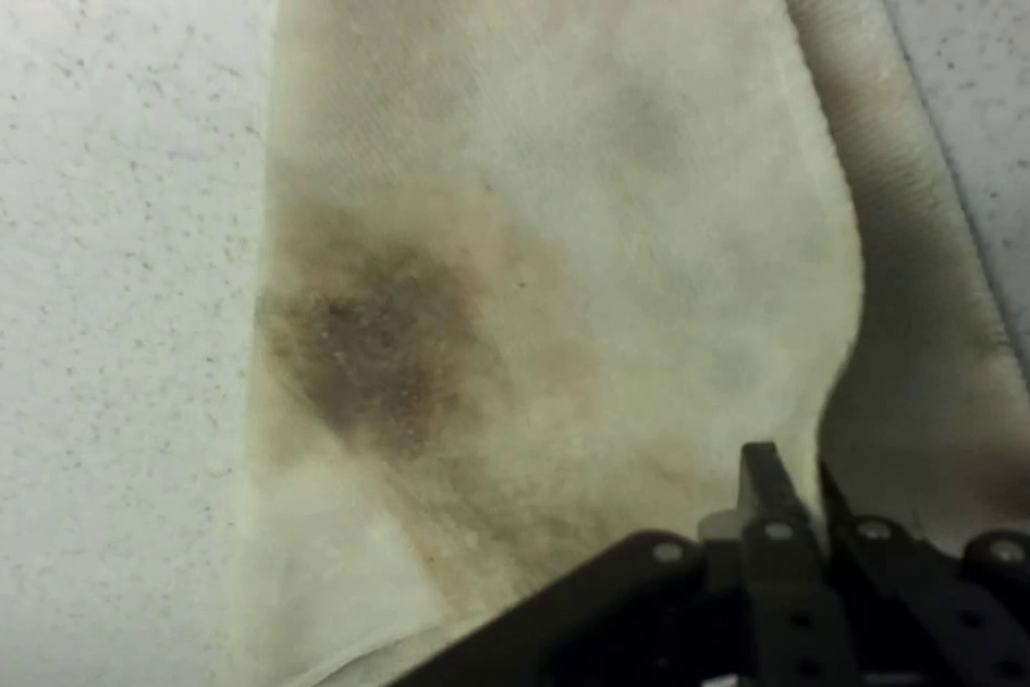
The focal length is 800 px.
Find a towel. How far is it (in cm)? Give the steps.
Pixel: (560, 301)
Edge pixels: (251, 364), (946, 173)
Apparent size = √((946 − 251)² + (364 − 173)²) = 721 px
Actual size ≈ 19.0 cm
Depth = focal length × actual size / apparent size = 800 × 19.0 / 721 = 21.1 cm
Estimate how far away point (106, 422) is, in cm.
25.8
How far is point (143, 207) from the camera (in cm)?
22.1
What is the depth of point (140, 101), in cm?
20.8
